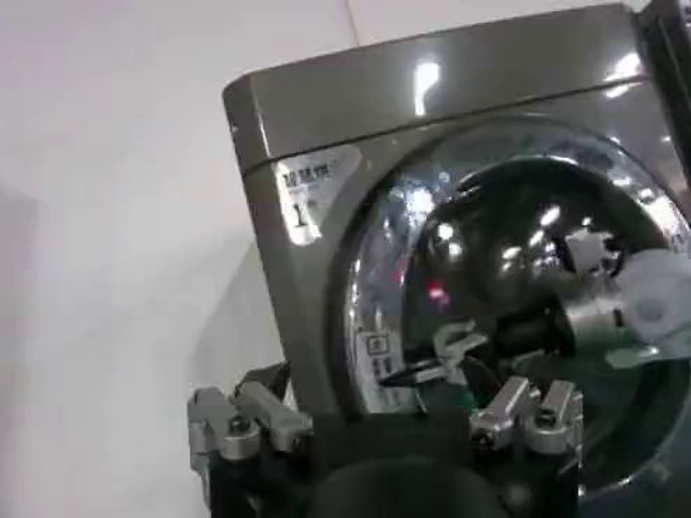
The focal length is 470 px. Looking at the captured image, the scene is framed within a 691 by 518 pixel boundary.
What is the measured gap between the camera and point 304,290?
2.113ft

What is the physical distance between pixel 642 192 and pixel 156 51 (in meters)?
1.41

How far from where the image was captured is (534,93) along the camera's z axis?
2.304ft

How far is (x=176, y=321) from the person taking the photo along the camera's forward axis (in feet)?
4.39

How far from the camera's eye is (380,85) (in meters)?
0.68

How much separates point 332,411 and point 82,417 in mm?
969

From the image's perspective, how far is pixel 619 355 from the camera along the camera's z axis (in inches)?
20.44

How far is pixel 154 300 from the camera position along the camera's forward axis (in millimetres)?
1341

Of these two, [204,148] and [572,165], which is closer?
[572,165]

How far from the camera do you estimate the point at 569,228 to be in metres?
0.68

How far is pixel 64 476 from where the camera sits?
1.24 meters

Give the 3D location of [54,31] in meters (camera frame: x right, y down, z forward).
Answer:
(-0.882, -0.689, 1.436)

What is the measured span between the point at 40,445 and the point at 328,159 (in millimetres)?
1164

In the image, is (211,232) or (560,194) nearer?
(560,194)

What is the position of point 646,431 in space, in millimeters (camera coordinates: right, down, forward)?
(433, 248, 646)

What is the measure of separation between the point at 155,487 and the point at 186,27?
1371 mm

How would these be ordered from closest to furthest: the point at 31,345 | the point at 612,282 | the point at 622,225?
the point at 612,282 < the point at 622,225 < the point at 31,345
